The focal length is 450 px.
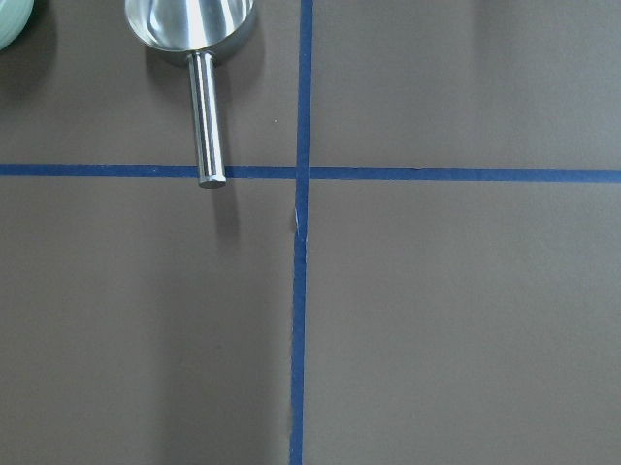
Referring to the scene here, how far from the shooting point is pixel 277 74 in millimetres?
356

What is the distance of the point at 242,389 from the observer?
1.139ft

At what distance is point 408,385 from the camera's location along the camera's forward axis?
342 mm

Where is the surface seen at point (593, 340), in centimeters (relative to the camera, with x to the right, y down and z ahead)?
(21.2, 8.3, 33.7)

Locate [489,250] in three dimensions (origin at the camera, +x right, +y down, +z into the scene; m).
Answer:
(0.136, 0.015, 0.343)

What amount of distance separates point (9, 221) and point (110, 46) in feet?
0.537

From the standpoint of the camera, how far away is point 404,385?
0.342 metres

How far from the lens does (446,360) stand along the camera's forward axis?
0.341m

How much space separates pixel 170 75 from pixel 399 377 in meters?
0.298

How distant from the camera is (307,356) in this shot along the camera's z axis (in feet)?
1.135

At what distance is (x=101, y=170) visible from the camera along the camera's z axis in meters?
0.359

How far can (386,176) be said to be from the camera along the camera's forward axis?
349 mm

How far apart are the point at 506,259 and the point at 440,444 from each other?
0.149 m

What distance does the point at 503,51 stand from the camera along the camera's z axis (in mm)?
349

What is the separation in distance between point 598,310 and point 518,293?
0.199 ft

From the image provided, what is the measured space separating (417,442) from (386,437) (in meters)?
0.024

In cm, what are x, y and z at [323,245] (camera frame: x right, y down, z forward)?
(0.9, 1.1, 34.9)

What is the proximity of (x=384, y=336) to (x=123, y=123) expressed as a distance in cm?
26.7
